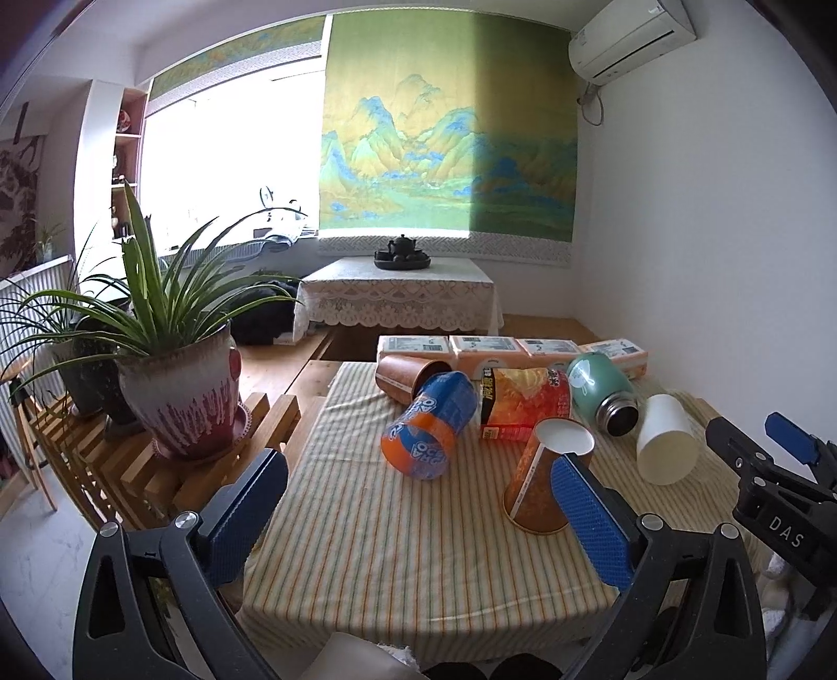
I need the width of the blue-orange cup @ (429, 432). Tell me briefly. 5.8 cm, roughly.
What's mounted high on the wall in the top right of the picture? It's a white air conditioner unit.
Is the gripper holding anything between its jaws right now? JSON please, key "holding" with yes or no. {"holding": "no"}
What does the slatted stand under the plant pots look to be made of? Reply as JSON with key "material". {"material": "wood"}
